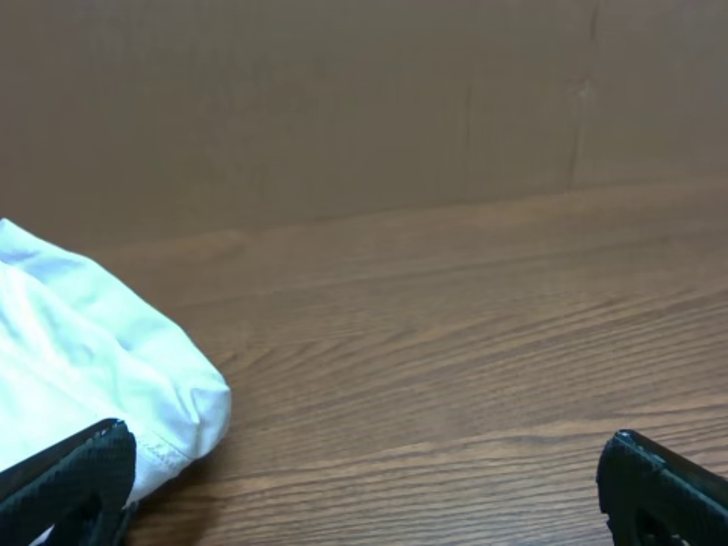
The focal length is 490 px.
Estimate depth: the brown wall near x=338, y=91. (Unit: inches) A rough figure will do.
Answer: 22
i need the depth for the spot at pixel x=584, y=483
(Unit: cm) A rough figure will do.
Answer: 27
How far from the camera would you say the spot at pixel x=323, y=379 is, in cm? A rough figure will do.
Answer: 37
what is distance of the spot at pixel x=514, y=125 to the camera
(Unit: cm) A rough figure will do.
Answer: 60
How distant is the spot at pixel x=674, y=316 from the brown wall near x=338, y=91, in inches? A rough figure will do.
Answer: 16
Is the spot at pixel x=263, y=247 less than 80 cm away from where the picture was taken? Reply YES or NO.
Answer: YES
